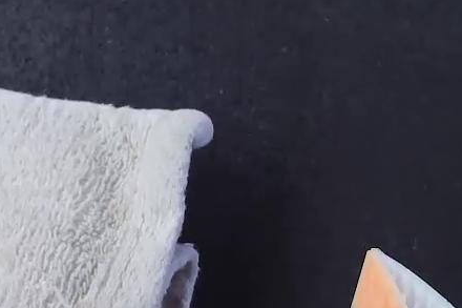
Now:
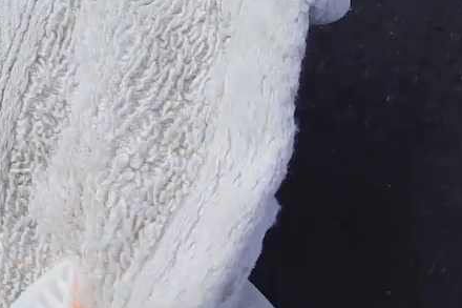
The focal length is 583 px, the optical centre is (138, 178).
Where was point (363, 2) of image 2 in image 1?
[242, 109]
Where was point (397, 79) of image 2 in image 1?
[264, 162]
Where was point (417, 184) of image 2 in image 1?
[278, 234]
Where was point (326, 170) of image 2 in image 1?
[211, 230]
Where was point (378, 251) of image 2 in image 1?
[250, 282]
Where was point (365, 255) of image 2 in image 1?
[241, 285]
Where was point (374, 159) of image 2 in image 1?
[245, 220]
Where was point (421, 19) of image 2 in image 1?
[286, 114]
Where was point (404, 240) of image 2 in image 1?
[270, 273]
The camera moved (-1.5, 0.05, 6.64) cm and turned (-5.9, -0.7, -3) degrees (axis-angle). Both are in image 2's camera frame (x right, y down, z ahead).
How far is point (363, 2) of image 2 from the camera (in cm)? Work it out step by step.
Same point in image 1: (242, 109)
Lens distortion: too large to triangulate
Depth ≈ 12.3 cm
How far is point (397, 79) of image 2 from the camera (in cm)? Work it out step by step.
Same point in image 1: (264, 162)
Lens distortion: too large to triangulate
Depth ≈ 11.9 cm
